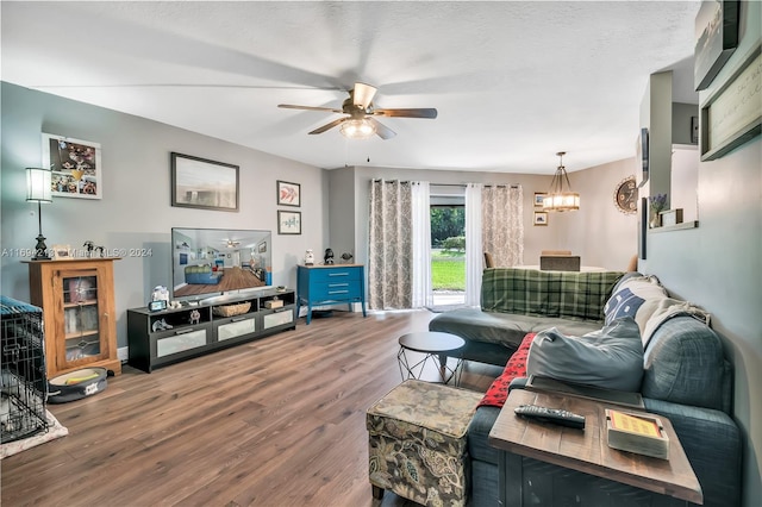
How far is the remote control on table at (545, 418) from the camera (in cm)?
106.0
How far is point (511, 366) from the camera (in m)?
1.771
